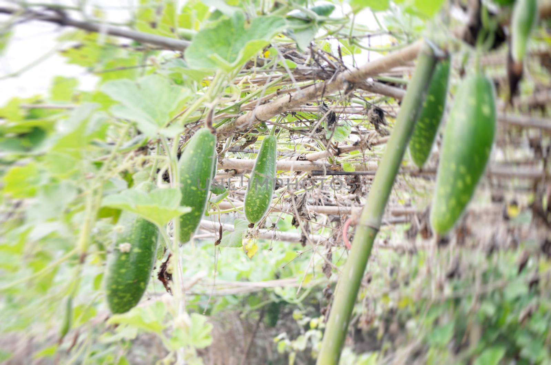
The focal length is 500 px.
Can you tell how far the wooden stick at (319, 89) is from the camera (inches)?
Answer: Approx. 43.2 inches
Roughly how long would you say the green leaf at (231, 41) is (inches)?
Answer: Approx. 6.8 inches
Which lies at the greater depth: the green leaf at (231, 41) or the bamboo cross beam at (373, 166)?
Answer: The bamboo cross beam
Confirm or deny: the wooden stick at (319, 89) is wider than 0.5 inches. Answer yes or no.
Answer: Yes
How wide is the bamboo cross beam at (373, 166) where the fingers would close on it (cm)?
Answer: Approx. 3.7 centimeters
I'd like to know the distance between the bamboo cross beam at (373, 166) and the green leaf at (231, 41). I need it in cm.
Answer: Approx. 96.8 centimeters
